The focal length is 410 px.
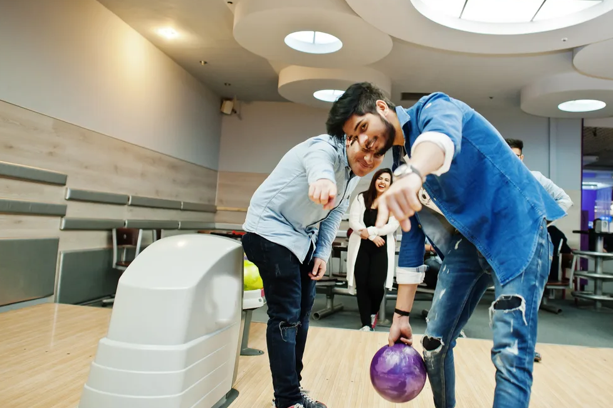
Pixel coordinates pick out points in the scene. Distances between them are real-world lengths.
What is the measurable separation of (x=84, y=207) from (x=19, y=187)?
2.88ft

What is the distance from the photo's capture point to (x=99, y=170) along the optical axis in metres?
4.76

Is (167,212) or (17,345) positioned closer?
(17,345)

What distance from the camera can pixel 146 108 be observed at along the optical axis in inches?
222

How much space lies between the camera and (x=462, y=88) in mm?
6553

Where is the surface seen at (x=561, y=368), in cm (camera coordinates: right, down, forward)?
(157, 102, 253)

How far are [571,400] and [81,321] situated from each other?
3268mm

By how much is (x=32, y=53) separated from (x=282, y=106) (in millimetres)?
4862

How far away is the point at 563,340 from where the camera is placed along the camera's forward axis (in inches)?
153

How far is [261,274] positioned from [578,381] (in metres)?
1.97

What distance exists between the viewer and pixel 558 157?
7560 millimetres

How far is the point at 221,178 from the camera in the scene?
27.0ft

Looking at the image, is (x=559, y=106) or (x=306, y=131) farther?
(x=306, y=131)

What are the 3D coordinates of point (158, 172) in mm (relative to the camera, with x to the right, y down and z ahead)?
(-2186, -464, 6059)

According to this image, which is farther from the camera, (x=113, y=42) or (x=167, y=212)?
(x=167, y=212)

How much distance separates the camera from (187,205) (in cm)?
691

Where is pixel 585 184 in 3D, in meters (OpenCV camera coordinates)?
(10.50, -0.73, 15.51)

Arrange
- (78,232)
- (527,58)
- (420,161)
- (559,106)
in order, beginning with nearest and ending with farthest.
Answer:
1. (420,161)
2. (78,232)
3. (527,58)
4. (559,106)

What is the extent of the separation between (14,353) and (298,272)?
6.20ft

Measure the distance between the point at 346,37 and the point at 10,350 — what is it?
13.8 feet

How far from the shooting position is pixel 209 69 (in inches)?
260

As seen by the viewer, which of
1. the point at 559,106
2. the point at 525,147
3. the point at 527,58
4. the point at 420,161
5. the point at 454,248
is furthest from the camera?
the point at 525,147

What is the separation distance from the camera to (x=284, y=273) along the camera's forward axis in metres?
1.62
